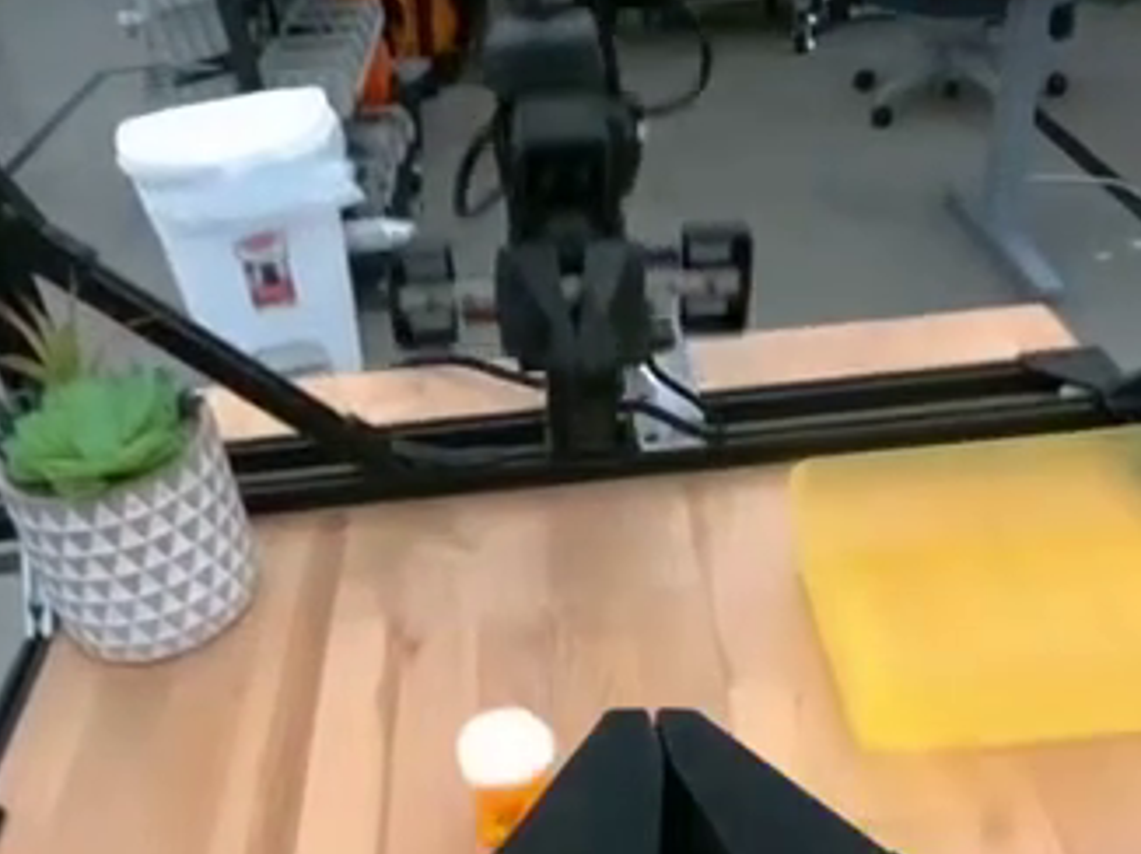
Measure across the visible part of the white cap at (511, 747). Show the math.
Actual span ≈ 4.6 cm
Edge pixels: (456, 747), (554, 747)
Span in the image = 554 - 456 = 98 px
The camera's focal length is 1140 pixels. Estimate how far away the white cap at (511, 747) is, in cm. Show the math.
Distance = focal length * actual span / span in the image = 1140 * 4.6 / 98 = 53.5 cm
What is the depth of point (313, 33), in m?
2.719
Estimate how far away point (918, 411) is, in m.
0.800
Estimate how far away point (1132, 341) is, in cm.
235.8
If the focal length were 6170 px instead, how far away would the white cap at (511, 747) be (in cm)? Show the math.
Distance = focal length * actual span / span in the image = 6170 * 4.6 / 98 = 289.6 cm
